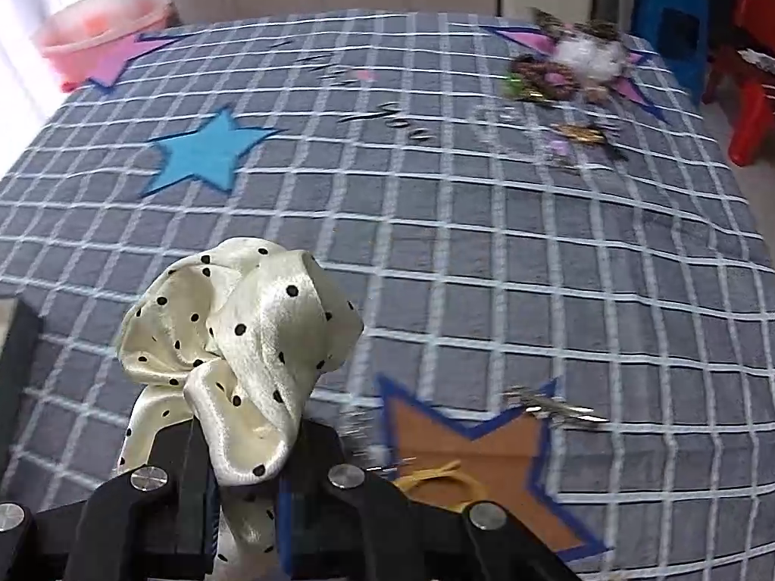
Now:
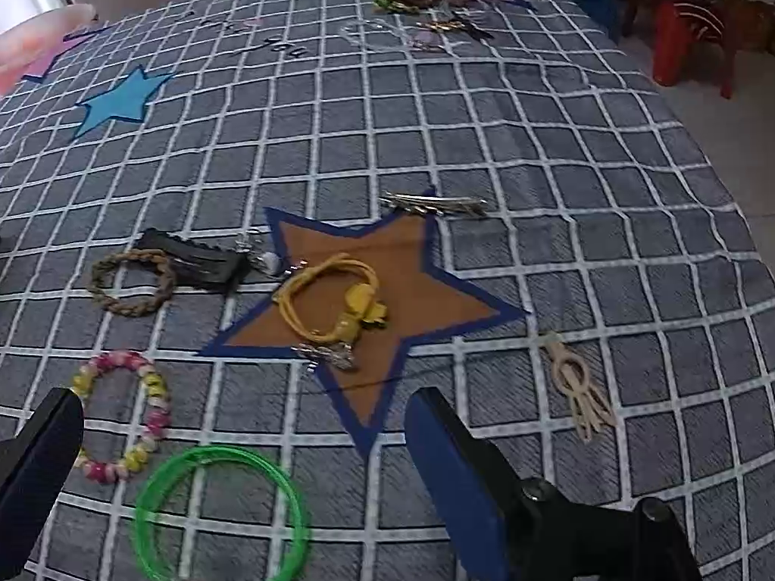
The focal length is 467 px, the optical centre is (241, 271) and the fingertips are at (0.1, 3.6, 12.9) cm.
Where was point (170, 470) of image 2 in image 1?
out of view
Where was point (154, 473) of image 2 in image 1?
out of view
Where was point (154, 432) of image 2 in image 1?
out of view
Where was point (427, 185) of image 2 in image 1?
[550, 376]
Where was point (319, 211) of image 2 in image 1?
[434, 392]
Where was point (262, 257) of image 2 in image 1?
[371, 448]
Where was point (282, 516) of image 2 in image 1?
out of view
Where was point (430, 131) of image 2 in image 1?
[562, 298]
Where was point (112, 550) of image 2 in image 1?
out of view
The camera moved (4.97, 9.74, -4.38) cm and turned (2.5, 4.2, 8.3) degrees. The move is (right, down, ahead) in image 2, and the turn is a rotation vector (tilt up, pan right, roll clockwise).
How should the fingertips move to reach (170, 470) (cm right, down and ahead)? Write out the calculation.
Match in image 1: out of view, so can't triangulate
Estimated depth: about 19.9 cm
Right of the camera: about -3.3 cm
Down from the camera: about 9.1 cm
From the fingertips = (right, down, depth) - fingertips = (-3.3, 9.1, 19.9) - (0.1, 3.6, 12.9) = (-3.4, 5.5, 7.0) cm
Between the fingers? no
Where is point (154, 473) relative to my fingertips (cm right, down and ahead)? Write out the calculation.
Match in image 1: out of view, so can't triangulate
Estimated depth: about 19.9 cm
Right of the camera: about -4.1 cm
Down from the camera: about 9.4 cm
From the fingertips = (right, down, depth) - fingertips = (-4.1, 9.4, 19.9) - (0.1, 3.6, 12.9) = (-4.2, 5.8, 7.0) cm
Between the fingers? no
